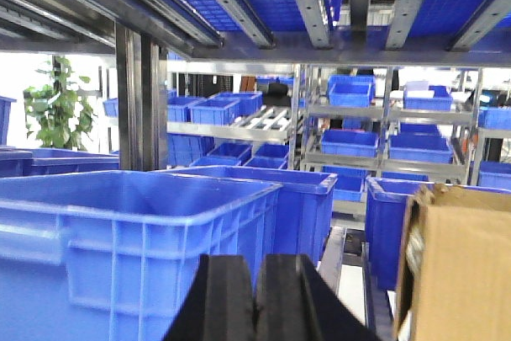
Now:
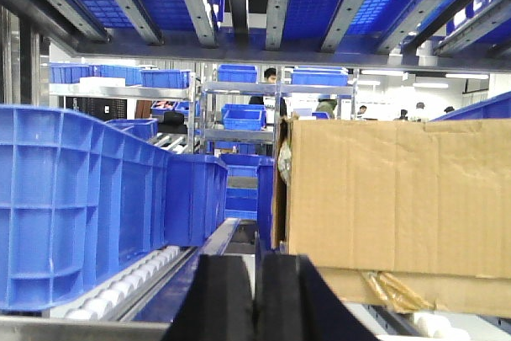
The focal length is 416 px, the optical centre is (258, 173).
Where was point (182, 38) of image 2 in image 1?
[294, 38]
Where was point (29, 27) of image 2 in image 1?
[150, 39]
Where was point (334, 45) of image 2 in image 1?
[470, 44]
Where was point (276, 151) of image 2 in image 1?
[404, 235]
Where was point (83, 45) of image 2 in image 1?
[198, 51]
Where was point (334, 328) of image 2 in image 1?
on the gripper
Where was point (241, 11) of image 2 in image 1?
[361, 10]
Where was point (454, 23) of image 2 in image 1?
out of view
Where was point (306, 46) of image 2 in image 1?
[433, 44]
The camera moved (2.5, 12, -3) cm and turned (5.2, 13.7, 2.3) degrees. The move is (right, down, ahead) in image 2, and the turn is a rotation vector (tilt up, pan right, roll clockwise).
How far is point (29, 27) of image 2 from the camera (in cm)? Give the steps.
Same point in image 1: (150, 39)
Lens distortion: small
Without the rotation = (150, 39) rotated by (-5.2, -13.7, -2.3) degrees = (34, 76)
Parallax in y = 76 - 27 = 49 px
Pixels from centre = 76 - 173 = -97 px
Depth = (focal length · move down - pixels from centre · move ahead) / parallax = (416 · 12 - (-97) · (-3)) / 49 = (4992 - 291) / 49 = 4701 / 49 = 95.9 cm
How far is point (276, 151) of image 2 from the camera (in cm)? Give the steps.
Same point in image 1: (404, 235)
Lens distortion: small
Without the rotation = (404, 235) rotated by (-5.2, -13.7, -2.3) degrees = (304, 266)
Parallax in y = 266 - 151 = 115 px
Pixels from centre = 266 - 173 = 93 px
Depth = (focal length · move down - pixels from centre · move ahead) / parallax = (416 · 12 - 93 · (-3)) / 115 = (4992 - (-279)) / 115 = 5271 / 115 = 45.8 cm
